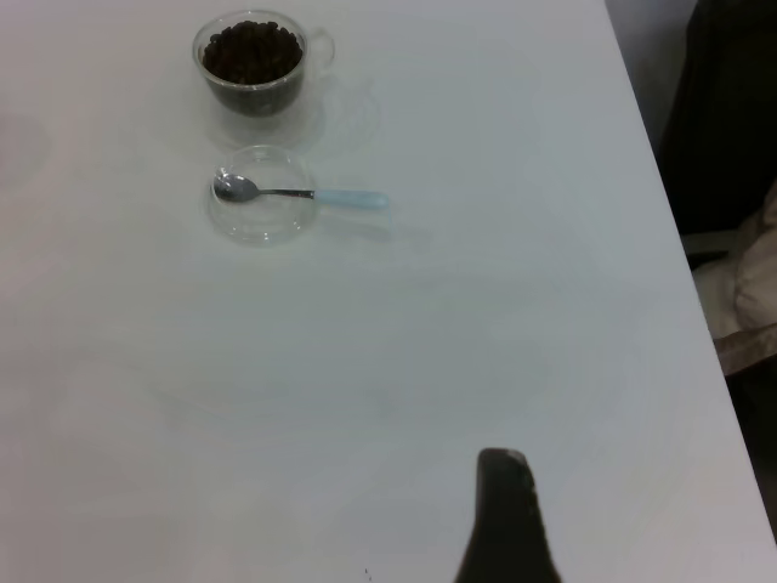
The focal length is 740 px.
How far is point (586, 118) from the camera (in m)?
0.63
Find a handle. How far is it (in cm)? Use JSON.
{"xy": [359, 199], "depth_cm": 57.3}
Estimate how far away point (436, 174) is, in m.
0.59
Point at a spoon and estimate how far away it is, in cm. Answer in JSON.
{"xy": [231, 187], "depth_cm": 57.3}
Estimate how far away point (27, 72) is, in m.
0.63
